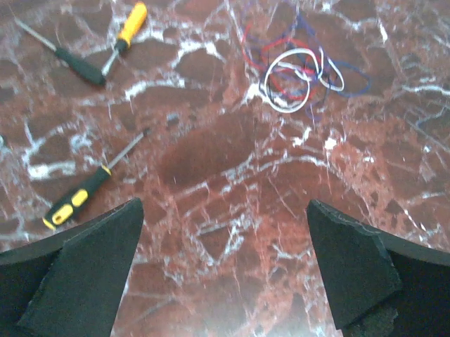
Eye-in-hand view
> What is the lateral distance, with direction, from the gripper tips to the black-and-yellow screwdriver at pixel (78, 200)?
Around 15.4 cm to the left.
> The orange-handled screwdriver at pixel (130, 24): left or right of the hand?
It's left for the orange-handled screwdriver at pixel (130, 24).
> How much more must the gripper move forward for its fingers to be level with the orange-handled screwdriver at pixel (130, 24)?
That'd be 32.2 cm.
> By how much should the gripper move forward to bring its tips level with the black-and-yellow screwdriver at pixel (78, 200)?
The black-and-yellow screwdriver at pixel (78, 200) is 8.2 cm ahead.
